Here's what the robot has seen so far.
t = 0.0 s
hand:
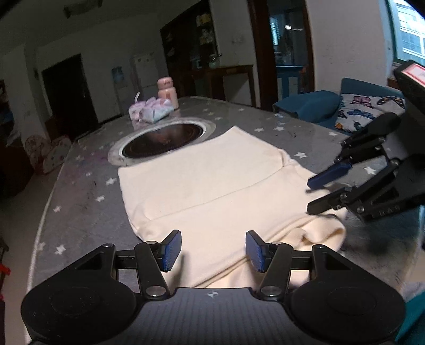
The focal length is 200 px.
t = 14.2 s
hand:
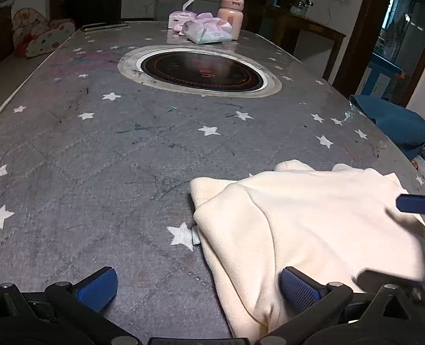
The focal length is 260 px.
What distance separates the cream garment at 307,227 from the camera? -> 174 millimeters
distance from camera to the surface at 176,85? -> 385 millimeters
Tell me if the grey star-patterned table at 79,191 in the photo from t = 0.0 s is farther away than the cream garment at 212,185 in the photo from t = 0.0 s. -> Yes
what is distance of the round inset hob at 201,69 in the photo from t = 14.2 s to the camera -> 468 millimeters
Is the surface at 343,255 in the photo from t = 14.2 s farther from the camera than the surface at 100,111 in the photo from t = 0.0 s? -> No
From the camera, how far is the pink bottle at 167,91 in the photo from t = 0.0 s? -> 757 millimeters
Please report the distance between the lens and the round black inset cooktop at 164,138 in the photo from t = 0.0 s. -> 530 millimeters
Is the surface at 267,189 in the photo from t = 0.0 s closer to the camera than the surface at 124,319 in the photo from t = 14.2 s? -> No
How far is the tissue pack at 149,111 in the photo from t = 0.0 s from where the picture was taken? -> 665 millimeters
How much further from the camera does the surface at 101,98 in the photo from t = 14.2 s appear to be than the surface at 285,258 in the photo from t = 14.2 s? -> 167 millimeters
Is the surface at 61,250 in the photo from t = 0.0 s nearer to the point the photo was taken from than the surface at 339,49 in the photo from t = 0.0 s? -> Yes
